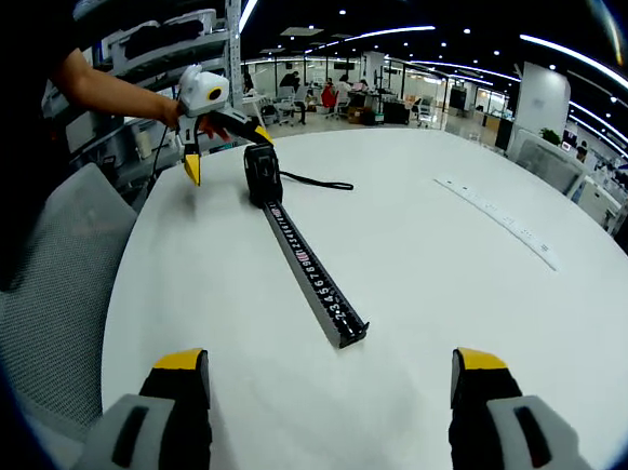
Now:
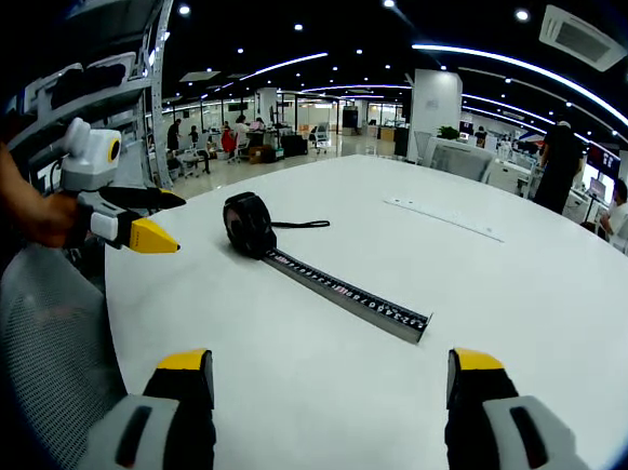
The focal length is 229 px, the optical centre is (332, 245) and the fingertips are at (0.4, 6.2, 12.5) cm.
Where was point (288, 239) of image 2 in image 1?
[303, 195]
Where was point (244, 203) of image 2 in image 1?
[256, 154]
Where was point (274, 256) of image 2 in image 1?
[272, 208]
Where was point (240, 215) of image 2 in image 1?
[249, 163]
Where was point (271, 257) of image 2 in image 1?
[270, 208]
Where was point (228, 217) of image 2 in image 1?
[245, 163]
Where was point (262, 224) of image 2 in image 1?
[264, 174]
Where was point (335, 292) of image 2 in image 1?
[295, 257]
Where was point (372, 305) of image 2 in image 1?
[318, 283]
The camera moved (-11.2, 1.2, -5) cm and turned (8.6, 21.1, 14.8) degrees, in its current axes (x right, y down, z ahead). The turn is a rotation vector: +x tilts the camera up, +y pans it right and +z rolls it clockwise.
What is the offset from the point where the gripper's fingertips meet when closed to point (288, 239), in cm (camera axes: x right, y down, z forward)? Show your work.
Same point in image 1: (303, 195)
Lens distortion: small
With the camera's turn undone = (303, 195) rotated by (-8.6, -21.1, -14.8) degrees = (202, 248)
Disparity in x = 202 - 288 = -86 px
Pixels from centre = 202 - 332 = -130 px
Depth = (focal length × move right - pixels from centre × move ahead) / disparity = (229 × (-11.2) - (-130) × (-5)) / (-86) = (-2564.8 - 650) / (-86) = -3214.8 / (-86) = 37.4 cm
Right of the camera ≈ -7.4 cm
Down from the camera ≈ -1.0 cm
Offset = (right, down, depth) - fingertips = (-7.4, -1.0, 37.4) - (0.4, 6.2, 12.5) = (-7.8, -7.2, 24.9) cm
Would the fingertips close on that exact spot? no
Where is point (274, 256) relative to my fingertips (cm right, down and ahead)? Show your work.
Same point in image 1: (272, 208)
Lens distortion: small
With the camera's turn undone = (272, 208) rotated by (-8.6, -21.1, -14.8) degrees = (164, 271)
Disparity in x = 164 - 274 = -110 px
Pixels from centre = 164 - 332 = -168 px
Depth = (focal length × move right - pixels from centre × move ahead) / disparity = (229 × (-11.2) - (-168) × (-5)) / (-110) = (-2564.8 - 840) / (-110) = -3404.8 / (-110) = 31.0 cm
Right of the camera ≈ -8.1 cm
Down from the camera ≈ 1.6 cm
Offset = (right, down, depth) - fingertips = (-8.1, 1.6, 31.0) - (0.4, 6.2, 12.5) = (-8.5, -4.6, 18.5) cm
Would the fingertips close on that exact spot? no
